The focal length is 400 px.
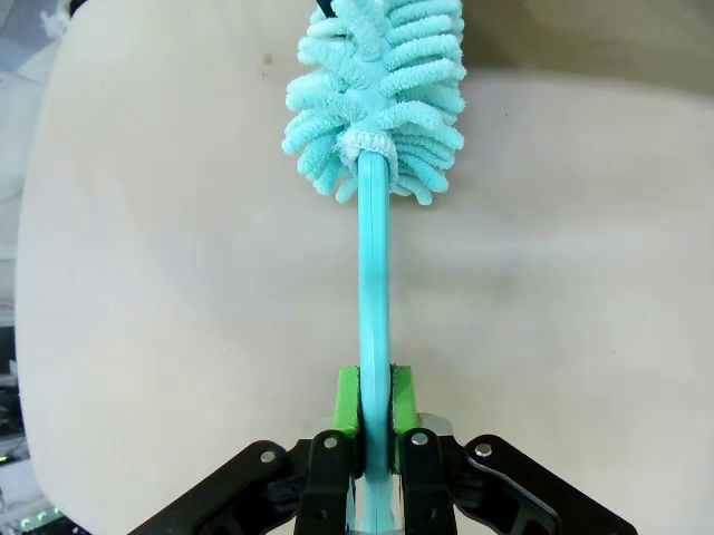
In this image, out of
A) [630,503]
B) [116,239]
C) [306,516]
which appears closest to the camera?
[306,516]

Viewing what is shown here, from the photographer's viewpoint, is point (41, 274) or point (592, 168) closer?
point (592, 168)

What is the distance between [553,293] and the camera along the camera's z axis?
19.6 centimetres

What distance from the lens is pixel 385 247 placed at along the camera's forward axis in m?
0.131

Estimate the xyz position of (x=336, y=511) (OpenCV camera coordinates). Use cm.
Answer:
(-0.6, 5.2, 7.9)

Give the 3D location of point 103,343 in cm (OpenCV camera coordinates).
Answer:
(-21.0, 5.6, 27.8)

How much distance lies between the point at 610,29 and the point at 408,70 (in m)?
0.173

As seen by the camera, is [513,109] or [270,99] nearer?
[513,109]

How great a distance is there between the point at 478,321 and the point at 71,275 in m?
0.329

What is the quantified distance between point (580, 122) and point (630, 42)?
0.076 m

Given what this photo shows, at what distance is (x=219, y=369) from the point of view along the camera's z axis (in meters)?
0.246

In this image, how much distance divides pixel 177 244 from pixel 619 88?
0.300 metres

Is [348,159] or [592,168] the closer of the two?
[348,159]

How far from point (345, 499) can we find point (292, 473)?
20 mm

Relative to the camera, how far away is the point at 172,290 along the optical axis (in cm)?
25.8

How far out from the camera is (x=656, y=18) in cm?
17.6

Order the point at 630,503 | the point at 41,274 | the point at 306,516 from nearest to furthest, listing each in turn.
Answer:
the point at 306,516
the point at 630,503
the point at 41,274

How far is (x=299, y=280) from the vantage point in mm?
232

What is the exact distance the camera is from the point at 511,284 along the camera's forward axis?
0.202 m

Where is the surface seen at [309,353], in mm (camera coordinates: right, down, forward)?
(-31, 46, 230)

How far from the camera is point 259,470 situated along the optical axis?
92mm

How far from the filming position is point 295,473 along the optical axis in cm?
9.7

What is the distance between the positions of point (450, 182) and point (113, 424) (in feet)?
1.034
